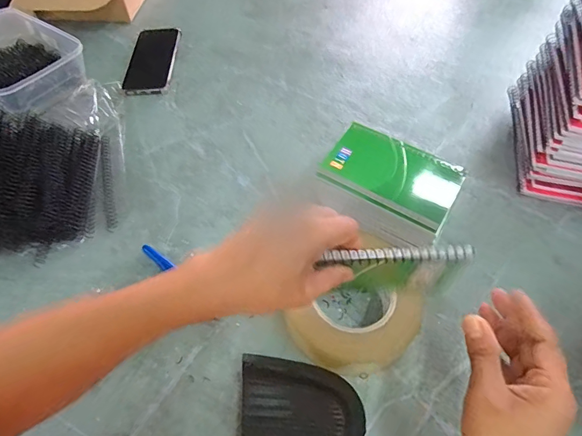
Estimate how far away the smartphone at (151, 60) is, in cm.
71.1
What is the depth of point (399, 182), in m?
0.433
